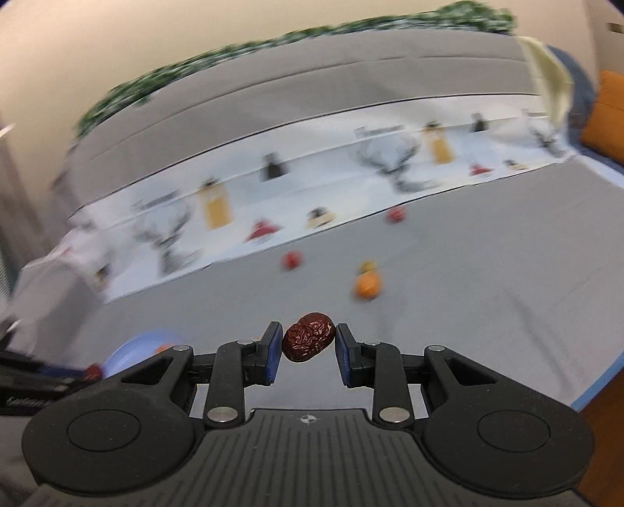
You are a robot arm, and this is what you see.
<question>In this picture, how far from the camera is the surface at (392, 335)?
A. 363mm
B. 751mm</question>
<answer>A</answer>
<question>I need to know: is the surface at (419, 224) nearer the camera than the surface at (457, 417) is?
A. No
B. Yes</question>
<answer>A</answer>
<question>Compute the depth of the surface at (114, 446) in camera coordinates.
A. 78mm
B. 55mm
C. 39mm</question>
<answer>C</answer>
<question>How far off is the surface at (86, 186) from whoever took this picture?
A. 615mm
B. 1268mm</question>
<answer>A</answer>
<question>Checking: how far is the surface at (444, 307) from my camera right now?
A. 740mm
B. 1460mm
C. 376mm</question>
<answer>C</answer>
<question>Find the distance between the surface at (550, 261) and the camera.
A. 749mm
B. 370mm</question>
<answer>B</answer>
